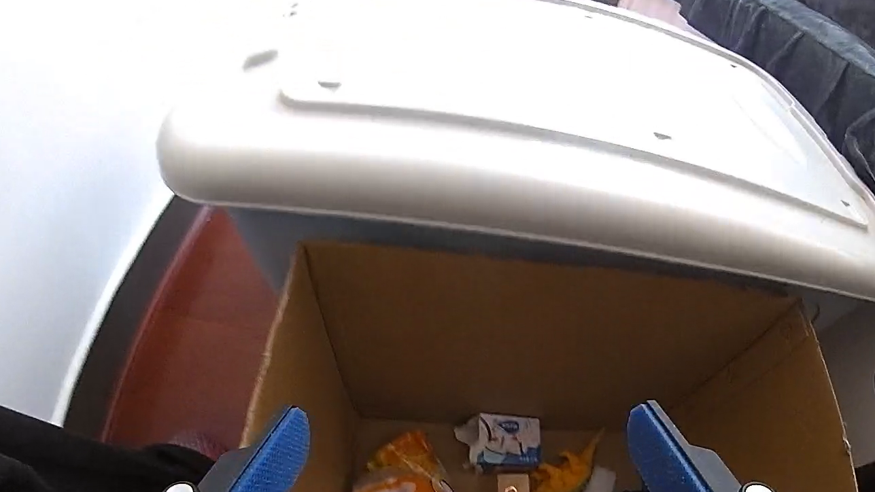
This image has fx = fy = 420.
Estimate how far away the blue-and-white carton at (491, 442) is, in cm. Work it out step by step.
Real size ~ 8.8 cm
Edge pixels: (461, 442), (541, 442)
Size in the image = 541 - 461 = 80 px
Depth = focal length * real size / size in the image = 420 * 8.8 / 80 = 46.2 cm
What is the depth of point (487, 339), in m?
0.30
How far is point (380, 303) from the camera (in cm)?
26.6
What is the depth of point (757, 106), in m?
0.36
